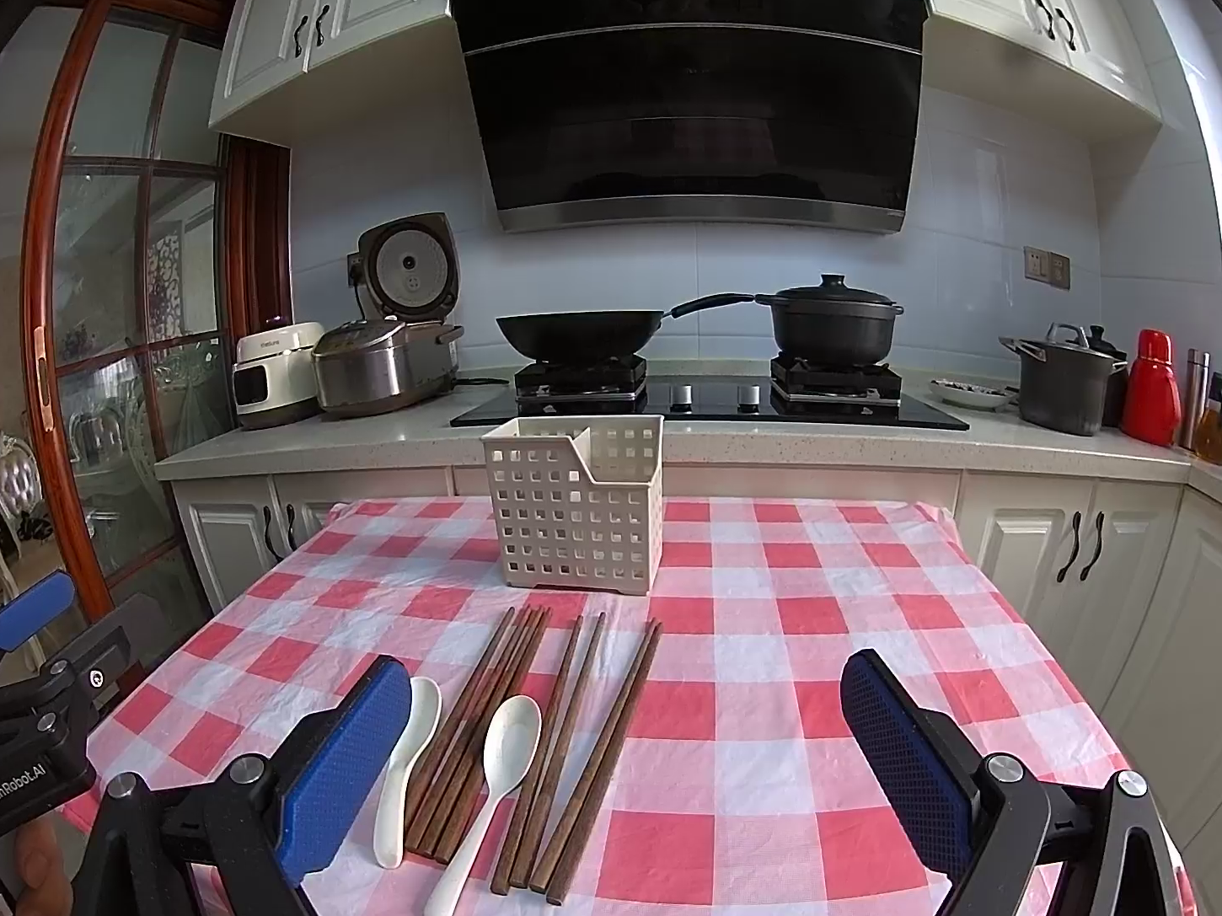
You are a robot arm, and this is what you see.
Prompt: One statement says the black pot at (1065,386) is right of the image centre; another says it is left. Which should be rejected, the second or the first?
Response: The second.

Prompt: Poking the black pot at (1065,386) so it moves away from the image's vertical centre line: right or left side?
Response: Left.

